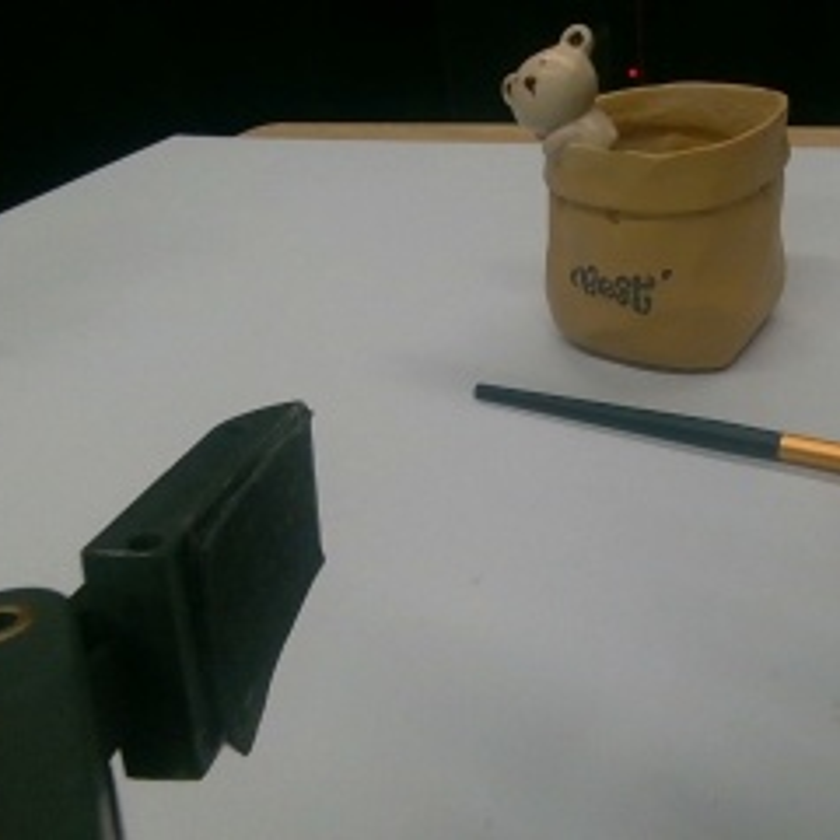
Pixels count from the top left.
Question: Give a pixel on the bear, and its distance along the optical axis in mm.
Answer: 554,89, 226 mm

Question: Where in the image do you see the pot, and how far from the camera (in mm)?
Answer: 666,222, 226 mm

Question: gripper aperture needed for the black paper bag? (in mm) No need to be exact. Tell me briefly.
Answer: There isn't a black paper bag in this view.

